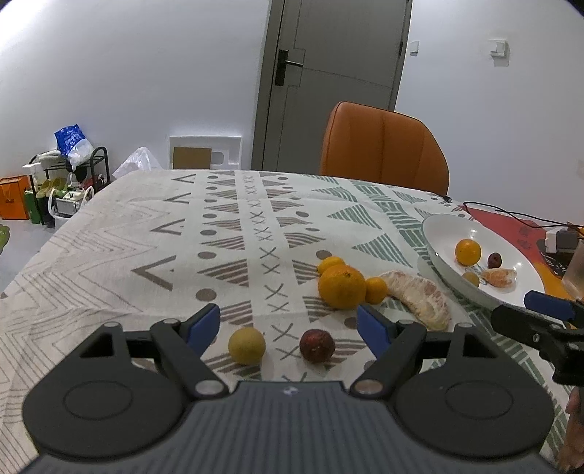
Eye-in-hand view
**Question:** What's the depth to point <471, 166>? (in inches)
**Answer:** Approx. 39.0 in.

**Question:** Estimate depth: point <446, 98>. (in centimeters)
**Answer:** Approx. 108.5 cm.

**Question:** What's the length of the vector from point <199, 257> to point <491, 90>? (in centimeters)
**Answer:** Approx. 127.5 cm.

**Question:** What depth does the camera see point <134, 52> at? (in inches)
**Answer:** Approx. 44.8 in.

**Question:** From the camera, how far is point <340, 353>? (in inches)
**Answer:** Approx. 7.8 in.

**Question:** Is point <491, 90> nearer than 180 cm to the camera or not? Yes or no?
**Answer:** Yes.

